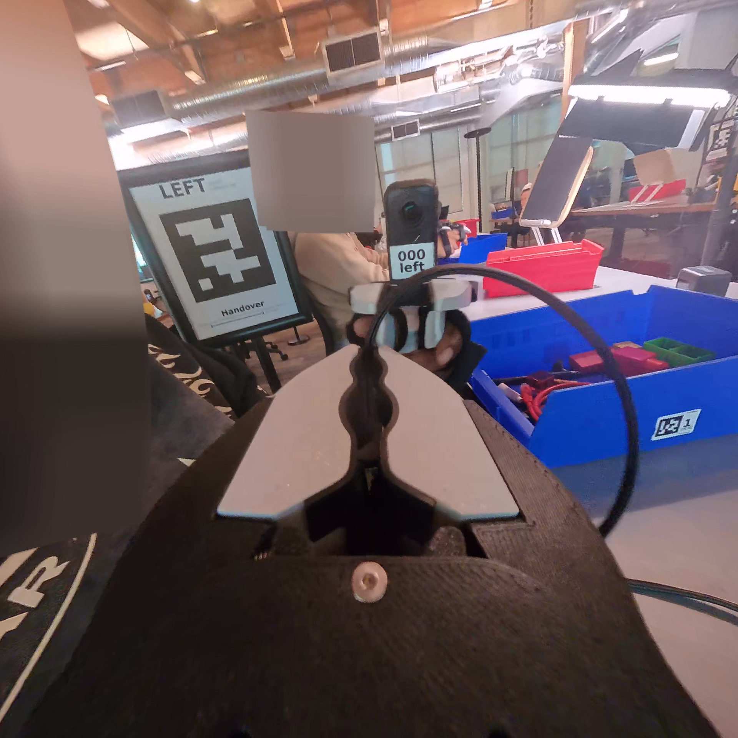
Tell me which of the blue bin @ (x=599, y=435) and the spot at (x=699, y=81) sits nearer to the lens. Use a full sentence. Comparing how far the blue bin @ (x=599, y=435) and the spot at (x=699, y=81) are from the camera, the nearer is the blue bin @ (x=599, y=435).
